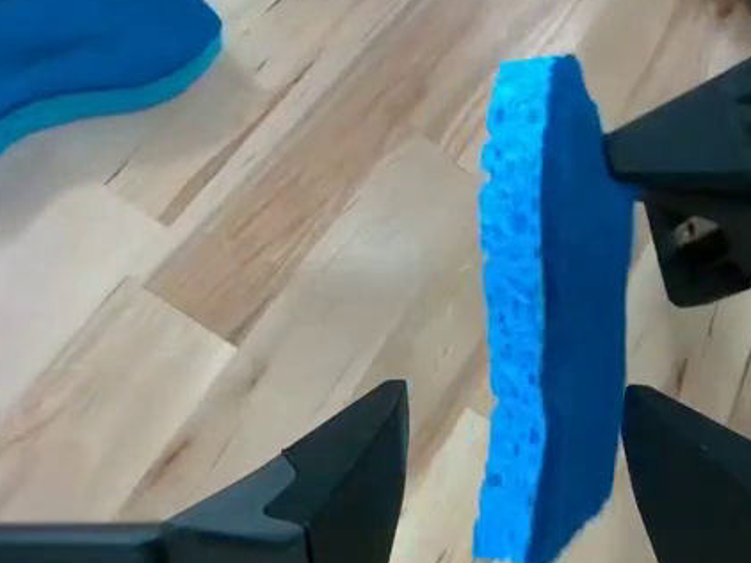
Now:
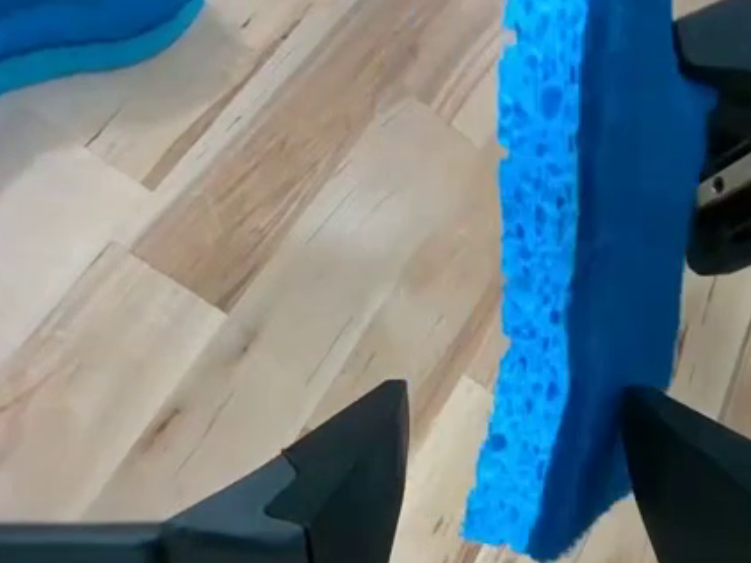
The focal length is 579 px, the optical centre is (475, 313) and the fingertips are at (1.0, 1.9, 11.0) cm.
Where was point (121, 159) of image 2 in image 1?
[139, 197]
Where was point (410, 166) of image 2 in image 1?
[417, 202]
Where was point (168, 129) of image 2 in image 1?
[184, 167]
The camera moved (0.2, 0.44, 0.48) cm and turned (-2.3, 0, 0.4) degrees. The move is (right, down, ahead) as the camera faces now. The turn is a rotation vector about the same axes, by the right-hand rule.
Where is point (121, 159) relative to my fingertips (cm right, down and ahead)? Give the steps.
Match in image 1: (139, 197)
Lens distortion: small, but the parallax is too slight for a reliable depth
Estimated depth ≈ 19.5 cm
Right of the camera ≈ -12.1 cm
Down from the camera ≈ -5.3 cm
From the fingertips = (right, down, depth) - fingertips = (-12.1, -5.3, 19.5) - (1.0, 1.9, 11.0) = (-13.1, -7.2, 8.5) cm
Would closing now pinch that exact spot? no
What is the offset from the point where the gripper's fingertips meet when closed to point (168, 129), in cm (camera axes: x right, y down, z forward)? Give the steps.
Match in image 1: (184, 167)
Lens distortion: small, but the parallax is too slight for a reliable depth
Estimated depth ≈ 20.3 cm
Right of the camera = (x - centre x) × depth / focal length = (168 - 475) × 20.3 / 579 = -10.8 cm
Down from the camera = (y - centre y) × depth / focal length = (129 - 313) × 20.3 / 579 = -6.5 cm
From the fingertips = (right, down, depth) - fingertips = (-10.8, -6.5, 20.3) - (1.0, 1.9, 11.0) = (-11.8, -8.4, 9.3) cm
Would closing now pinch that exact spot? no
